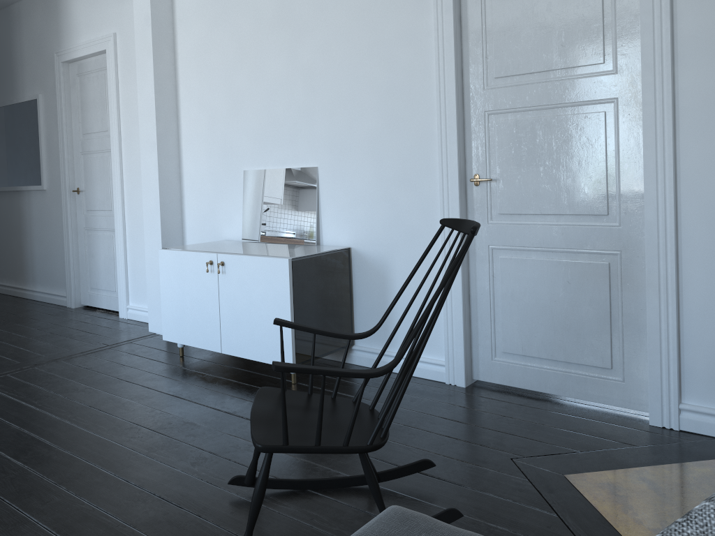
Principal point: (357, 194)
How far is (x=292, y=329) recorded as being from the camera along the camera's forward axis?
11.1 ft

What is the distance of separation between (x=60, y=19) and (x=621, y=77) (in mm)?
5164

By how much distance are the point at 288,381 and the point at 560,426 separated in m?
1.52

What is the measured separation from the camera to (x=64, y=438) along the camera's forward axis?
2.86 meters

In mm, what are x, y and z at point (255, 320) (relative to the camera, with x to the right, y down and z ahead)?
(-587, 728, 3553)

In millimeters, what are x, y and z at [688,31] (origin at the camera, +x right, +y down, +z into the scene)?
(1415, -701, 2631)

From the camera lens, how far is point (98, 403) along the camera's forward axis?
3.31 meters

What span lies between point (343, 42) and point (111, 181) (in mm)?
2899

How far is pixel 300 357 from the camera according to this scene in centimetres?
905

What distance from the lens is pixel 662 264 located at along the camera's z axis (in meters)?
2.71

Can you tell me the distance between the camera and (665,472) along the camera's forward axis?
7.65 ft

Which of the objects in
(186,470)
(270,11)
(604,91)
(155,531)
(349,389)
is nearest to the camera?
(155,531)

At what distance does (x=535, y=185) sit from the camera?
10.3 feet

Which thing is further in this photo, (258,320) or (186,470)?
(258,320)

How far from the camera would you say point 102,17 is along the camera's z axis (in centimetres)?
540

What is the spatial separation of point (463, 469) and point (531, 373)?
0.92 metres

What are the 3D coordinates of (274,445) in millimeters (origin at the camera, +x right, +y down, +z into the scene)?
(-246, 739, 1811)

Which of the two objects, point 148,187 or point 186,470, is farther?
point 148,187

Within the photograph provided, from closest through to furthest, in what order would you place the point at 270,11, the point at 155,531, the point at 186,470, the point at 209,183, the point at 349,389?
the point at 155,531
the point at 186,470
the point at 349,389
the point at 270,11
the point at 209,183

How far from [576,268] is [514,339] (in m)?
0.52

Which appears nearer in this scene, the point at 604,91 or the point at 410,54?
the point at 604,91

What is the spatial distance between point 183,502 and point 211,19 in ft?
11.0

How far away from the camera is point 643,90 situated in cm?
272
